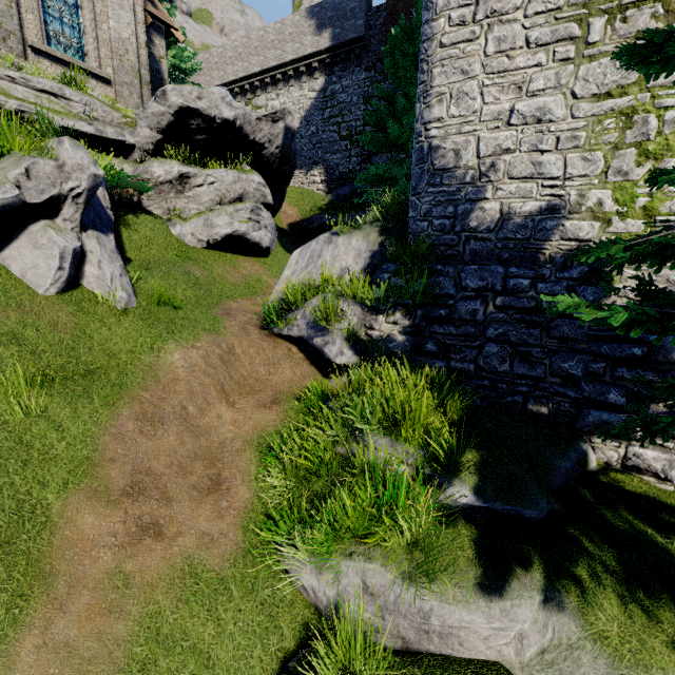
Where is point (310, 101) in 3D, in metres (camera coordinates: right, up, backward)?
(-1.78, 15.58, -22.31)

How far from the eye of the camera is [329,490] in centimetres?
485

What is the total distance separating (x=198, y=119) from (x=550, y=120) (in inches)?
444

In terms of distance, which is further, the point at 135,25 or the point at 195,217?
the point at 135,25

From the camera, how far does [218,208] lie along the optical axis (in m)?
11.4

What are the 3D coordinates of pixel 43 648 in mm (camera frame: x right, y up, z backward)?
(-2653, -2806, -3049)

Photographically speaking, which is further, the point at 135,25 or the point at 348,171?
the point at 348,171

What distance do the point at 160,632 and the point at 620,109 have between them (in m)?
9.30

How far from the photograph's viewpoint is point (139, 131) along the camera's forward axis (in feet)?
38.2

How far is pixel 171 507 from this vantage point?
4414 mm

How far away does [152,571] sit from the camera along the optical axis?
3822 mm

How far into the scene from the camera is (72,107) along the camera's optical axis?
35.3 ft

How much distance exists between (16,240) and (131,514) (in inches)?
201

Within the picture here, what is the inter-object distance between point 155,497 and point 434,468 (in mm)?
3701

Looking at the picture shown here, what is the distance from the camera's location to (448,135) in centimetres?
661

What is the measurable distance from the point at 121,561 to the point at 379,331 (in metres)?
5.22

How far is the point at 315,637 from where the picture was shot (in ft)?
12.7

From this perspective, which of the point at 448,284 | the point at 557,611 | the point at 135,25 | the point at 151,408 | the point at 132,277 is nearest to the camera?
the point at 557,611

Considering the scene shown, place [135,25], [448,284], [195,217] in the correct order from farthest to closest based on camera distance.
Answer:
[135,25] → [195,217] → [448,284]

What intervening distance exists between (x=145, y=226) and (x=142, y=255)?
1328 mm

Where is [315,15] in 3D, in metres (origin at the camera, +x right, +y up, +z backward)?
(-1.32, 19.66, -20.59)

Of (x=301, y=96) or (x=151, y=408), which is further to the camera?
(x=301, y=96)

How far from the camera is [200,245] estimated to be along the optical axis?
11.4 meters
